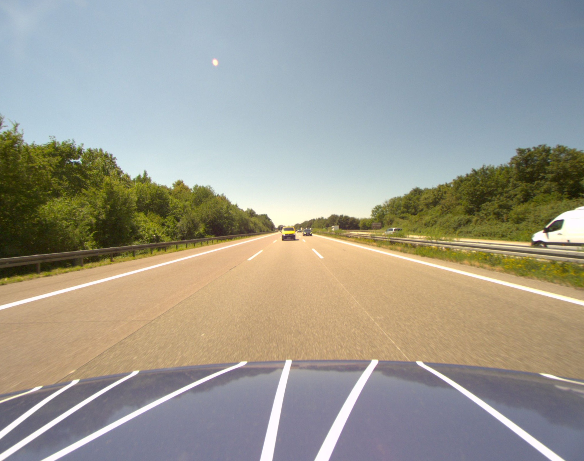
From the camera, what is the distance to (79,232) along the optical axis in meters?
15.9

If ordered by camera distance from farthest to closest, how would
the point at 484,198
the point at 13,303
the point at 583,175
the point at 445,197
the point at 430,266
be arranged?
the point at 445,197, the point at 484,198, the point at 583,175, the point at 430,266, the point at 13,303

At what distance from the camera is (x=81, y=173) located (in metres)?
22.7

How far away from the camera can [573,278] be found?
284 inches

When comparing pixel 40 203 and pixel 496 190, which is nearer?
pixel 40 203

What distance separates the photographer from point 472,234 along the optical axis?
41600 mm

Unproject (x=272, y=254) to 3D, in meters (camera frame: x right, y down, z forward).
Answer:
(-1.25, 1.57, 16.32)

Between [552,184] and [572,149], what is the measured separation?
539 cm

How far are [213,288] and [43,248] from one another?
13.4 metres

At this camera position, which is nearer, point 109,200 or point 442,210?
point 109,200

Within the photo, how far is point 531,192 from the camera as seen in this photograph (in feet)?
124

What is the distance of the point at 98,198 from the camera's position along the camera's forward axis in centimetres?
1974

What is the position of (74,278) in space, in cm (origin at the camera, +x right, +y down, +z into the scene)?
(-813, 181, 937)

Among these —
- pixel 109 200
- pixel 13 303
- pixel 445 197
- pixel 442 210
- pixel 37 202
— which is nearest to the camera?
pixel 13 303

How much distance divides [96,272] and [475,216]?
178 ft

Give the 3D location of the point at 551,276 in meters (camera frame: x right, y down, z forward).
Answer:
(7.50, 1.34, 7.44)

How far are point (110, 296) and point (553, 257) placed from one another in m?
12.6

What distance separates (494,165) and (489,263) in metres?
47.3

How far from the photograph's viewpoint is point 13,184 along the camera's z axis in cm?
1199

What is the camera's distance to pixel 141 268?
38.6 feet

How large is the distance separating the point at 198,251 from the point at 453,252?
1733 centimetres

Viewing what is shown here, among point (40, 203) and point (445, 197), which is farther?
point (445, 197)

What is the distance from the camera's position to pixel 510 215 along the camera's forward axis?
1428 inches
